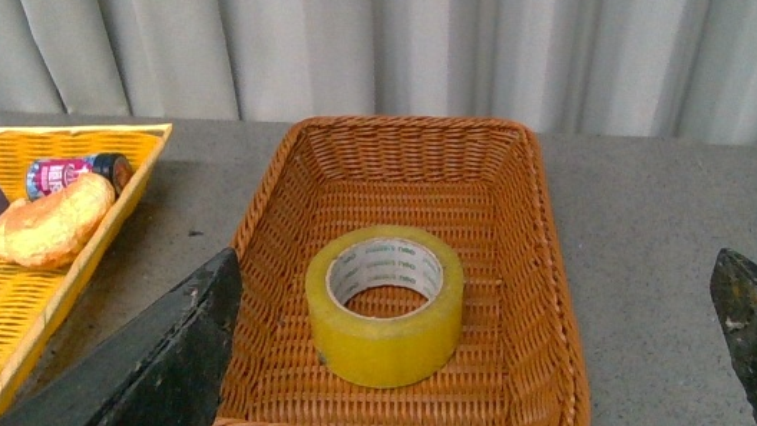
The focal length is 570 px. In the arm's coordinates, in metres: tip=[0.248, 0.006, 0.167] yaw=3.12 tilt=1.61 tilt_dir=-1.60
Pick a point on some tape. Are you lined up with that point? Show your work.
Tape: pixel (389, 344)
Where the gripper would land if it went straight down: below the image
Error right in the image ≈ -0.032 m
Error up in the image ≈ 0.176 m
Image right, in the arm's axes = (cos(yaw), sin(yaw)) = (cos(3.12), sin(3.12)) = (-1.000, 0.022)
Image up, in the arm's axes = (-sin(yaw), cos(yaw)) = (-0.022, -1.000)
Move = error right × image right + error up × image up = -0.032 × (-1.000, 0.022) + 0.176 × (-0.022, -1.000) = (0.028, -0.177) m
Goal = tip + move = (0.248, 0.006) + (0.028, -0.177) = (0.276, -0.171) m
Length of the move = √(0.028² + (-0.177)²) = 0.179 m
Lined up (within 0.02 m)? 0.179 ≥ 0.02, so no
